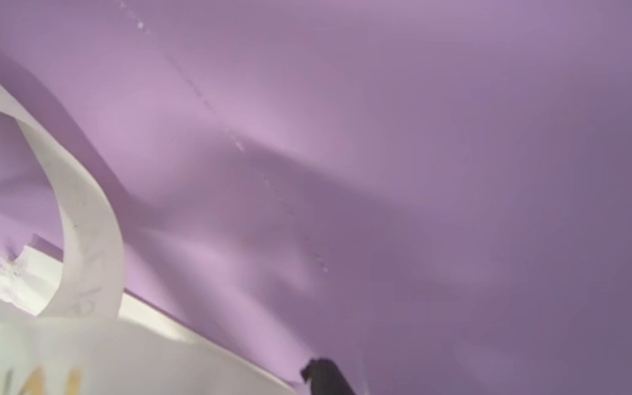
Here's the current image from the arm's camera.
Check whether the distance from the camera to the spot at (130, 134) exceeds 20 cm. (Y/N)
N.
Give me the range from the camera to the spot at (100, 119).
About 11 cm.
what is distance of the spot at (7, 268) to the camera
About 14 cm.
